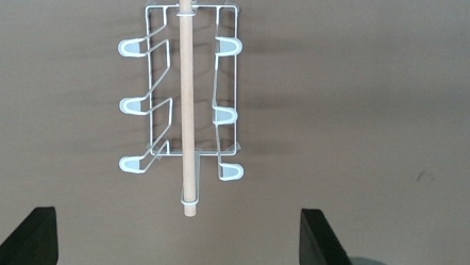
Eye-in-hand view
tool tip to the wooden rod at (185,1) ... 30.0 cm
